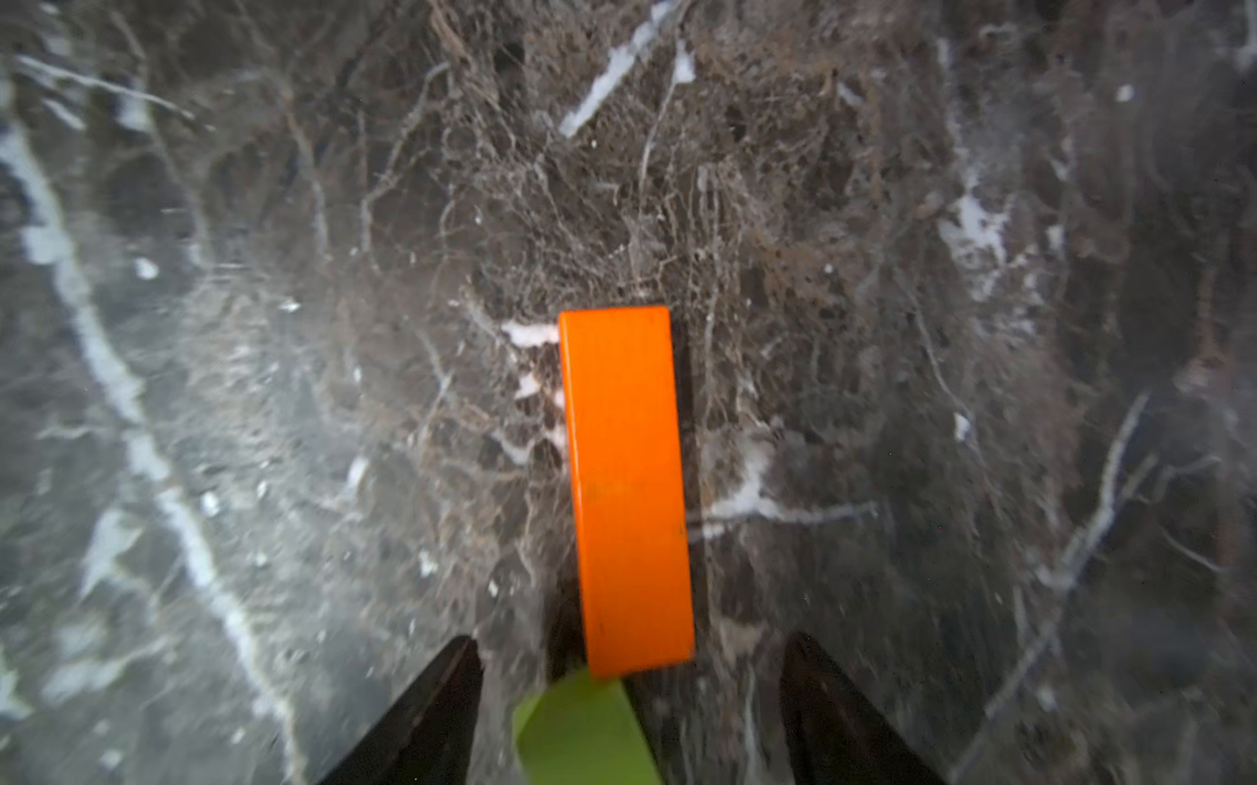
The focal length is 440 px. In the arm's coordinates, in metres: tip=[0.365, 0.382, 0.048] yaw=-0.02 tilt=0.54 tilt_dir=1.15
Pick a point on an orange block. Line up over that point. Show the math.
Orange block: pixel (617, 341)
Spot straight below the gripper: (609, 615)
Gap right in the picture ≈ 0.002 m
Gap up in the picture ≈ 0.065 m
Picture right, in the arm's axes = (cos(yaw), sin(yaw)) = (cos(-0.02), sin(-0.02)) = (1.000, -0.020)
Picture up, in the arm's axes = (-sin(yaw), cos(yaw)) = (0.020, 1.000)
Move = gap right * picture right + gap up * picture up = 0.002 * (1.000, -0.020) + 0.065 * (0.020, 1.000) = (0.003, 0.065) m
Goal = tip + move = (0.365, 0.382) + (0.003, 0.065) = (0.368, 0.447) m
Length of the move = sqrt(0.003^2 + 0.065^2) = 0.065 m
Lined up before the move (within 0.02 m)? 0.065 >= 0.02, so no
